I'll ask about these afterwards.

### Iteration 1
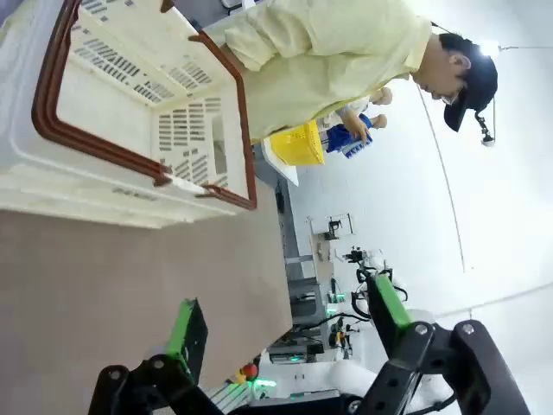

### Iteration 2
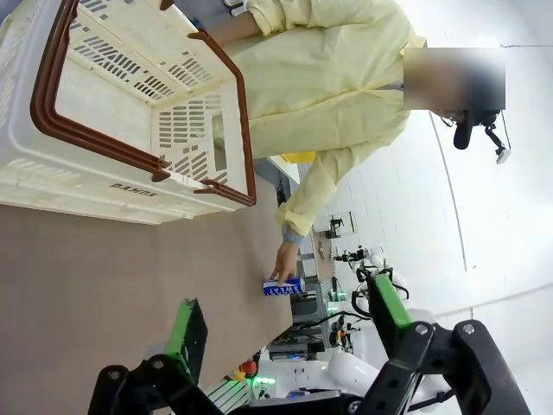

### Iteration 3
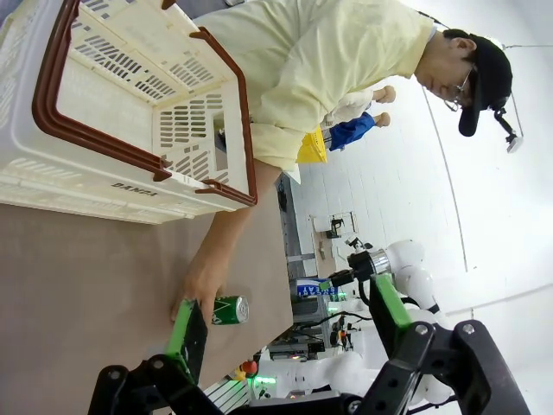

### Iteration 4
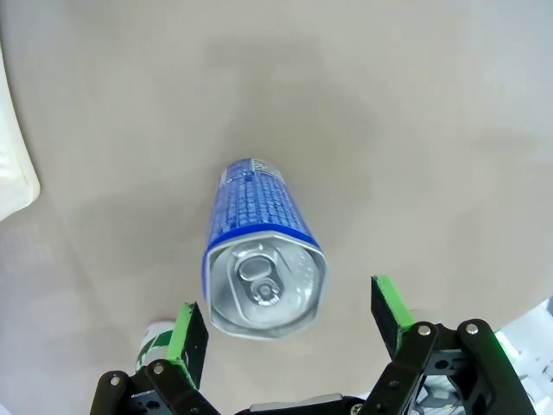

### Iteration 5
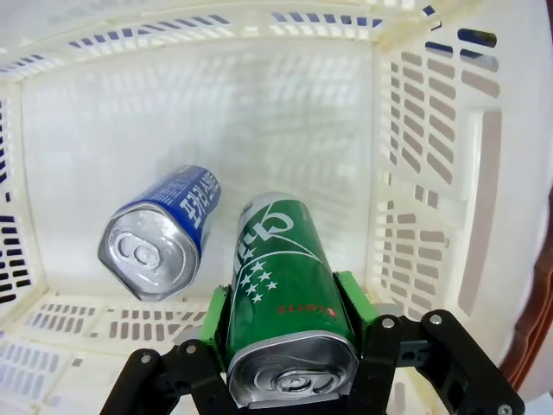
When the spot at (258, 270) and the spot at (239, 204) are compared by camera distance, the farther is the spot at (239, 204).
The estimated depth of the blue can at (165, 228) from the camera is 140 millimetres.
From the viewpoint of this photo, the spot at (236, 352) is 100 millimetres away.
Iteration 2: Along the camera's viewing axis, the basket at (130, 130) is 515 millimetres out.
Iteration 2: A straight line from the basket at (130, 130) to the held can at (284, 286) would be 696 millimetres long.
